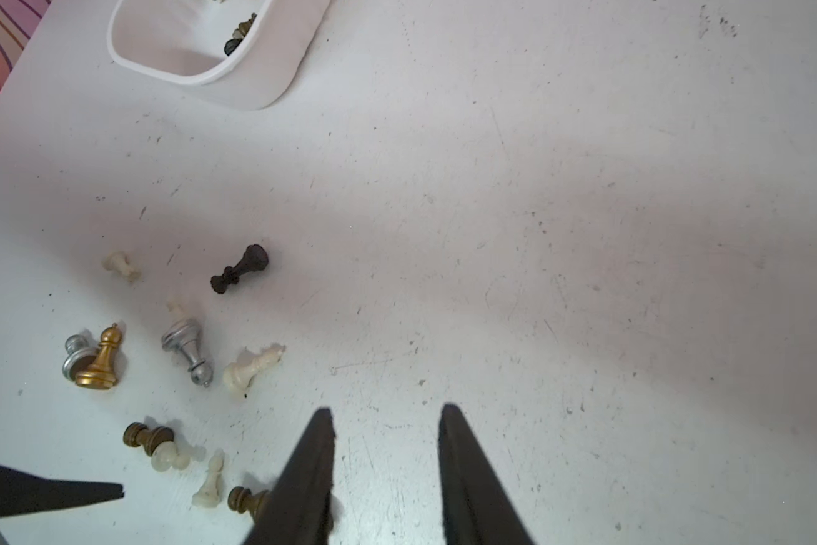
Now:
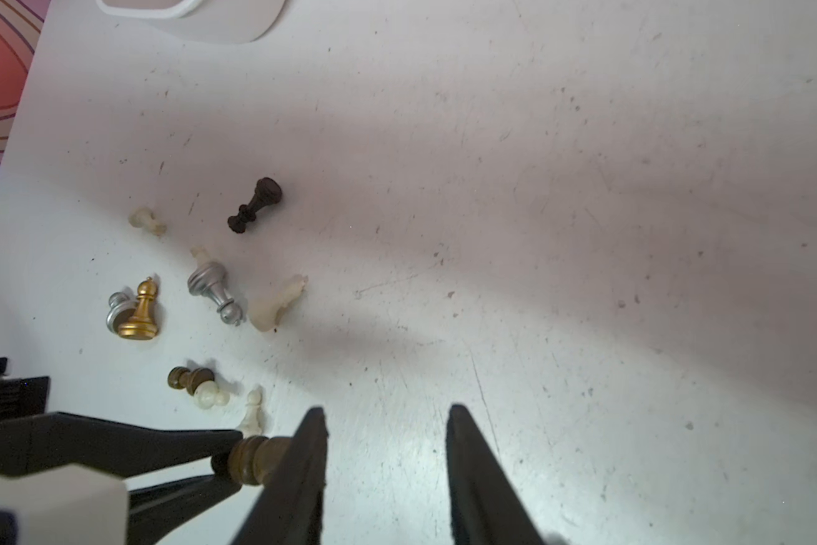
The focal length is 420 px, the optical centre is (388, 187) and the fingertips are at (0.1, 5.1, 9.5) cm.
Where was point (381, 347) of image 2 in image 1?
[351, 426]
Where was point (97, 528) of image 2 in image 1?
out of view
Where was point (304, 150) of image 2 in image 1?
[295, 223]
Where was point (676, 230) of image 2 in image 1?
[616, 351]
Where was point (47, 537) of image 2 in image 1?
out of view
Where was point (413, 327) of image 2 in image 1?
[383, 410]
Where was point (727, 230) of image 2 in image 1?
[656, 356]
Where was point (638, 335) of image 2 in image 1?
[581, 440]
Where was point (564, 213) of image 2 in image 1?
[527, 322]
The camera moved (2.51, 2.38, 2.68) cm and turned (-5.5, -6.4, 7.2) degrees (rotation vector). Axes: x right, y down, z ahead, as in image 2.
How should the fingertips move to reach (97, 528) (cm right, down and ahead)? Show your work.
Match in image 1: out of view, so can't triangulate
Depth: about 9.3 cm
Right of the camera: about -6.4 cm
Down from the camera: about 7.0 cm
From the fingertips = (right, down, depth) - fingertips = (-6.4, 7.0, 9.3) - (0.1, 5.1, 9.5) = (-6.5, 1.9, -0.2) cm
Between the fingers? no
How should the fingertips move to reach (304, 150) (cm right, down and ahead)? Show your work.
Match in image 1: (295, 223)
Lens distortion: small
Without the rotation = (295, 223) rotated by (5.5, 6.4, -7.2) degrees = (346, 191)
Disparity in x = 346 - 304 = 42 px
Pixels from centre = 346 - 388 = -42 px
Depth = (focal length * move right - pixels from centre * move ahead) / disparity = (420 * 2.51 - (-42) * 2.68) / 42 = (1054.2 - (-112.56)) / 42 = 1166.76 / 42 = 27.8 cm
Right of the camera = (x - centre x) * depth / focal length = (304 - 388) * 27.8 / 420 = -5.6 cm
Down from the camera = (y - centre y) * depth / focal length = (150 - 187) * 27.8 / 420 = -2.4 cm
From the fingertips = (right, down, depth) - fingertips = (-5.6, -2.4, 27.8) - (0.1, 5.1, 9.5) = (-5.7, -7.5, 18.3) cm
Between the fingers? no
